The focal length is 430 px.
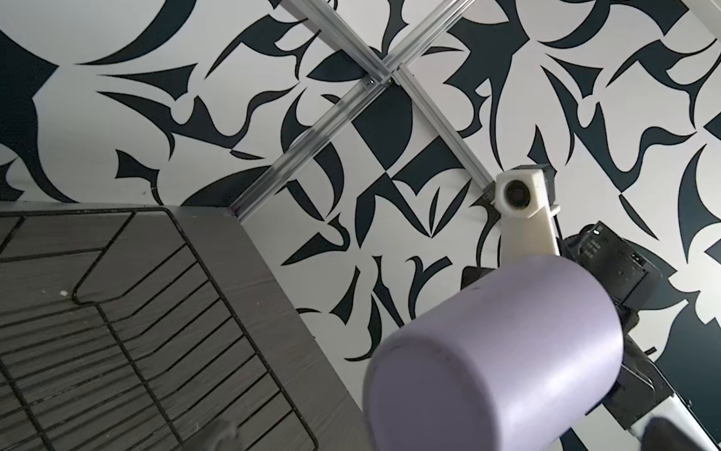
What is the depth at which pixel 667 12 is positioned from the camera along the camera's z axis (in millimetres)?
696

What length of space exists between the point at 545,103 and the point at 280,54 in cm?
48.6

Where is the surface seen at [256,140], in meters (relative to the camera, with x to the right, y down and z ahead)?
(-0.189, -0.155, 0.861)

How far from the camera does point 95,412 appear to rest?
506 mm

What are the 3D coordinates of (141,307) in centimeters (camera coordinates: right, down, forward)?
(-28.4, 9.9, 64.2)

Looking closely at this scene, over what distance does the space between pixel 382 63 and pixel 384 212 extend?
28.5 cm

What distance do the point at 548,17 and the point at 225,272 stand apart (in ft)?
2.472

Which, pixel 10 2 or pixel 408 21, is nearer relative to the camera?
pixel 10 2

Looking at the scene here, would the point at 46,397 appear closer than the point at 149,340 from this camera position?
Yes

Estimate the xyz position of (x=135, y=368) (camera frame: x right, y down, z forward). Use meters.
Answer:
(-0.257, 0.155, 0.569)

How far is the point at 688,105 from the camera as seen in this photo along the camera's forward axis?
0.686m

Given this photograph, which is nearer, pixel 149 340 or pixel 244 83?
pixel 149 340

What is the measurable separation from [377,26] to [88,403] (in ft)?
2.117

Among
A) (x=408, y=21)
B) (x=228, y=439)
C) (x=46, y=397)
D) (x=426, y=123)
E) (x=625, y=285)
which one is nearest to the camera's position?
(x=228, y=439)

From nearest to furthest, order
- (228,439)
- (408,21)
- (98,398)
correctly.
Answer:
(228,439) → (98,398) → (408,21)

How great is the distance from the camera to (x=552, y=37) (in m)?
0.770

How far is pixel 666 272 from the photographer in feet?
2.308

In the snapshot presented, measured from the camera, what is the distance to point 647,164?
71.2 cm

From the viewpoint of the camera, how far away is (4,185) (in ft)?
1.974

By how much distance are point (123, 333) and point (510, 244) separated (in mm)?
499

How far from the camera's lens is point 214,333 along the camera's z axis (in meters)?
0.713

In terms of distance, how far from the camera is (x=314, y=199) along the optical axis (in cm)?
97.3

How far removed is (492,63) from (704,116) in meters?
0.396
